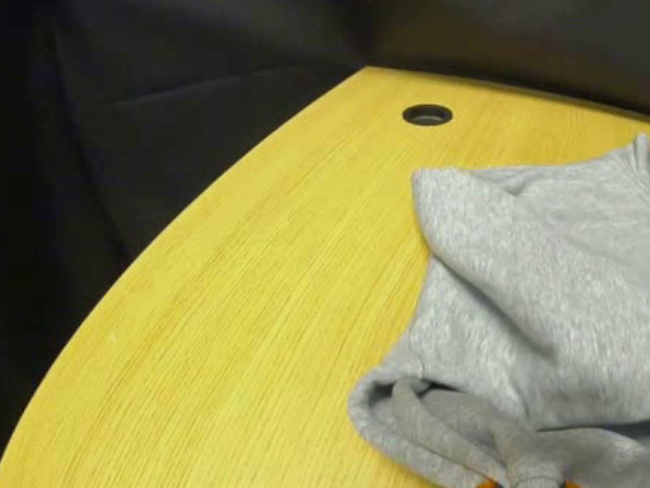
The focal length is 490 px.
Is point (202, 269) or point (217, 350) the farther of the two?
point (202, 269)

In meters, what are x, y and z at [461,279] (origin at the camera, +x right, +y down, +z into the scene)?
(0.081, 0.024, 0.278)

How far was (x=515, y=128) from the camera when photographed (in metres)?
0.465

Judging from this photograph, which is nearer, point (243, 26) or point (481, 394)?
point (481, 394)

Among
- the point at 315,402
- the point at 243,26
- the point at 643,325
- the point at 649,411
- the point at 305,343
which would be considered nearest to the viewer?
the point at 649,411

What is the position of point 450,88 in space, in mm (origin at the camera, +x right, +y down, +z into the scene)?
(136, -213, 546)

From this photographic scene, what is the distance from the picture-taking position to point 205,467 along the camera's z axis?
0.772 feet

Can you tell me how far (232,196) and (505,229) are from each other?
24.1 cm

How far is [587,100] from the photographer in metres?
0.491

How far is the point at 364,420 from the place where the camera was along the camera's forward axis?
0.215m

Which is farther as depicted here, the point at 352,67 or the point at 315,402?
the point at 352,67

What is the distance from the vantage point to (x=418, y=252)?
0.331 metres

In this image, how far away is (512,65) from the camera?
485mm

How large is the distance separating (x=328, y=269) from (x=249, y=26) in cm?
40.2

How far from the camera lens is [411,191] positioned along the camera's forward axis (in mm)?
389

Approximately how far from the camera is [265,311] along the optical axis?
1.025 ft

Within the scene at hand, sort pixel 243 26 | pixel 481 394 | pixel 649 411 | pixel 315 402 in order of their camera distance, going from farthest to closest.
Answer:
pixel 243 26, pixel 315 402, pixel 481 394, pixel 649 411

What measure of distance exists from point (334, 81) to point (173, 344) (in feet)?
1.419

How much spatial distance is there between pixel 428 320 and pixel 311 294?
8.6cm

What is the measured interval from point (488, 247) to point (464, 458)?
0.494 feet

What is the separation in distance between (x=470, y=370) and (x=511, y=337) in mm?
30

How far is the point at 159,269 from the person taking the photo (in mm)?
364

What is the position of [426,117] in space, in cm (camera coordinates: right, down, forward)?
(9.9, -15.3, 49.4)
